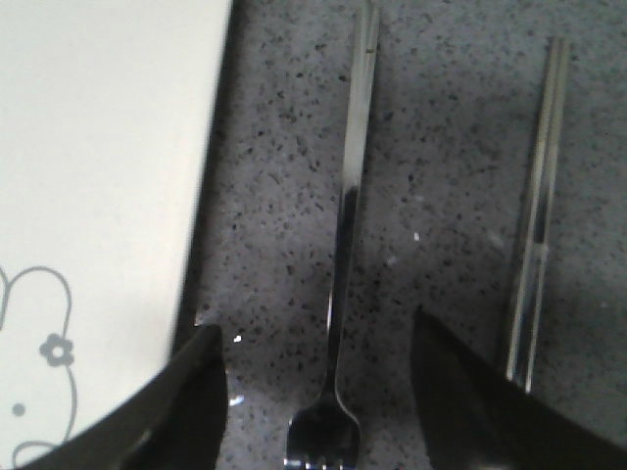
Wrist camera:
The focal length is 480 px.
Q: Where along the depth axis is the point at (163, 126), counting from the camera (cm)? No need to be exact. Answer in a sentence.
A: It's 17 cm away.
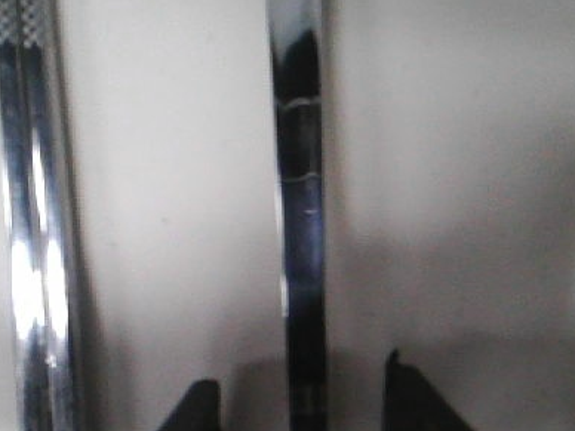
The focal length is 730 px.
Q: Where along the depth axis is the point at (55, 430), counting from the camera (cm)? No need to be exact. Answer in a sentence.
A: It's 13 cm away.
